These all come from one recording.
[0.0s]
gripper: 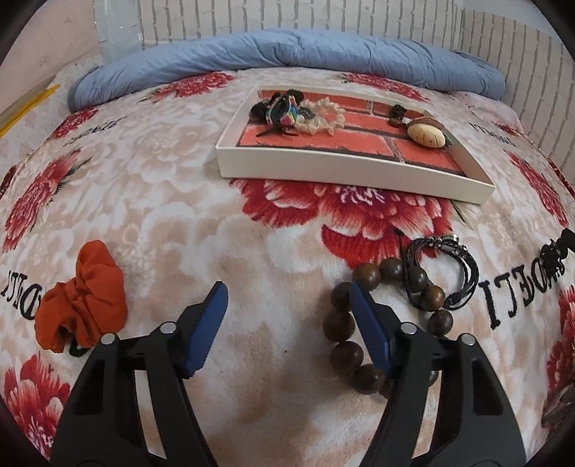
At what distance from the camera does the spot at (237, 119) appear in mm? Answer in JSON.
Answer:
{"answer_mm": 242}
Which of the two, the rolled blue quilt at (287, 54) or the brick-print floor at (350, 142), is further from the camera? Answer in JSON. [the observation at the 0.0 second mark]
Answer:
{"answer": "rolled blue quilt"}
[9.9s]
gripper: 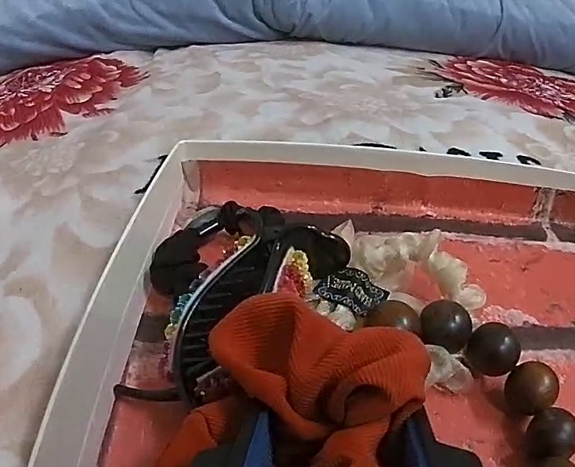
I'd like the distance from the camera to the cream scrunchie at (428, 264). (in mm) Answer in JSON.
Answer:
{"answer_mm": 174}
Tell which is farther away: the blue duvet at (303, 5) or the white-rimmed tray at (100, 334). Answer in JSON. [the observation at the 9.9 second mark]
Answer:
{"answer": "blue duvet"}
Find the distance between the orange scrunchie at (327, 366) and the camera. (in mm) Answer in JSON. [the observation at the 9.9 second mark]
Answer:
{"answer_mm": 112}
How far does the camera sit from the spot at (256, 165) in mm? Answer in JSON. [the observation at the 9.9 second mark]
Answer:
{"answer_mm": 252}
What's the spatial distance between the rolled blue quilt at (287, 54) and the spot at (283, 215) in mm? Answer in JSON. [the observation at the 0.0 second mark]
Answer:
{"answer_mm": 677}
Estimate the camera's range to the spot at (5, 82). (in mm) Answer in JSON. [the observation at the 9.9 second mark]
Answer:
{"answer_mm": 506}
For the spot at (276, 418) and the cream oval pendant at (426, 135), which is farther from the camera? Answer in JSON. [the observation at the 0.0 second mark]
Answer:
{"answer": "cream oval pendant at (426, 135)"}
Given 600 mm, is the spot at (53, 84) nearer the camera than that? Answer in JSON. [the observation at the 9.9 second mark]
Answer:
{"answer": true}
